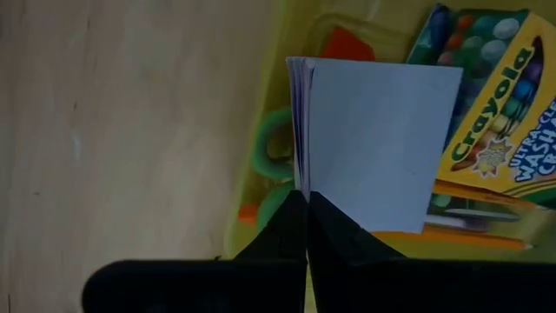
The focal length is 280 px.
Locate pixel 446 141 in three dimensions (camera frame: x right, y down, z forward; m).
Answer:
(0.077, -0.009, 0.129)

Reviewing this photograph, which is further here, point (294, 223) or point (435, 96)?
point (435, 96)

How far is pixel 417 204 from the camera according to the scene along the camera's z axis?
133mm

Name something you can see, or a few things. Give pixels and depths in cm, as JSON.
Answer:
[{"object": "red eraser", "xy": [347, 43], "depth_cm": 12.7}, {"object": "thin pencil", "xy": [486, 242], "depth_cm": 17.3}, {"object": "green-handled scissors", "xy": [274, 148], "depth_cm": 12.6}, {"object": "yellow-green crayon box", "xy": [499, 114], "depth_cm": 12.8}, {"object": "orange pen", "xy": [248, 211], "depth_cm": 14.7}]

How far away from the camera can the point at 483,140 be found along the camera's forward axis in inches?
5.22

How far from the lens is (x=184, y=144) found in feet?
0.44

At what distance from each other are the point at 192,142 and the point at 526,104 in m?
0.16

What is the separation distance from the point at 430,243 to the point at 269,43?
144 mm

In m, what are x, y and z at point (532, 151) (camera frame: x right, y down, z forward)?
(0.128, -0.004, 0.141)

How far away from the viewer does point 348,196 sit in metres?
0.13

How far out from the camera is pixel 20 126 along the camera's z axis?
0.12m

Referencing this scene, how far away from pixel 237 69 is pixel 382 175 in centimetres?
8.0

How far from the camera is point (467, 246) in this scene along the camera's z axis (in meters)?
0.17

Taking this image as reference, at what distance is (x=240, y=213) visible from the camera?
0.482 feet

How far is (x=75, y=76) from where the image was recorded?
113 millimetres

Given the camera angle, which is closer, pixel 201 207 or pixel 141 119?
pixel 141 119

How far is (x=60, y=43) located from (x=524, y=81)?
0.19 metres

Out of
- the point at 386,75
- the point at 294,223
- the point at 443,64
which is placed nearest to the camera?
the point at 294,223
